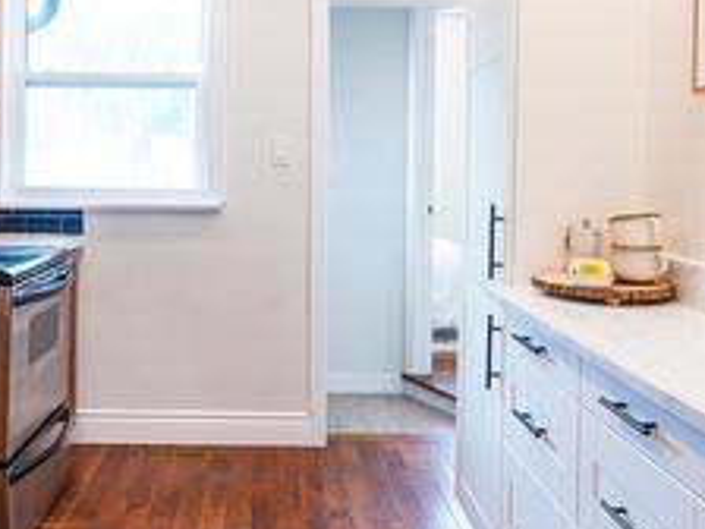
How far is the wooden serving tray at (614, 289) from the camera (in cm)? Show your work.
Opposite edges: (533, 286), (678, 290)
Actual size ≈ 37.2 cm
Size in pixels = √((678 - 533)² + (290 - 286)²) = 145 px
Focal length ≈ 800 px
Distance = focal length · actual size / size in pixels = 800 · 37.2 / 145 = 205.2 cm
